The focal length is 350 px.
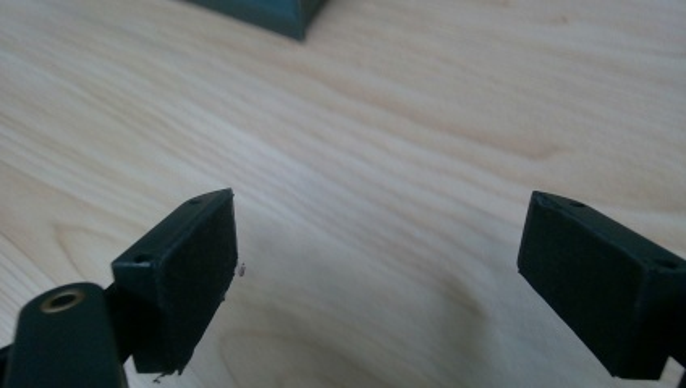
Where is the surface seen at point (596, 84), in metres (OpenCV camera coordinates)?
(0.123, -0.053, 0.169)

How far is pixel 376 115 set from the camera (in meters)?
0.158

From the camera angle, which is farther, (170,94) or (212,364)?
(170,94)

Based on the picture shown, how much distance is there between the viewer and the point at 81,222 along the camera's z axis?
0.427 feet

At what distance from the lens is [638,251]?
0.203ft

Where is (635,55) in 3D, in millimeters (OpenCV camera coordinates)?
(151, -71, 180)

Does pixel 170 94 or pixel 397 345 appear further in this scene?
pixel 170 94

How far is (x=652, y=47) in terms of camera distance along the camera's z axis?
0.604ft

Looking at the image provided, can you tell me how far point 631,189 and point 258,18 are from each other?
188 millimetres

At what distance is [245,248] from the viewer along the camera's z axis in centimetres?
12.6

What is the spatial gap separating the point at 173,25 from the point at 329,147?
0.399 ft

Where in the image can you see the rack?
(267, 13)

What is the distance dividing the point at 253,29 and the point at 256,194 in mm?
104

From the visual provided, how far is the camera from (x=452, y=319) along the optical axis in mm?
114

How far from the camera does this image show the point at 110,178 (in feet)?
0.460

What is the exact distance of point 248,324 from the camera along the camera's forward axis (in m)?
0.113

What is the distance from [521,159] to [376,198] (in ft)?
0.213

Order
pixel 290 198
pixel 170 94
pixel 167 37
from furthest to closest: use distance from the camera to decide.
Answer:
pixel 167 37
pixel 170 94
pixel 290 198
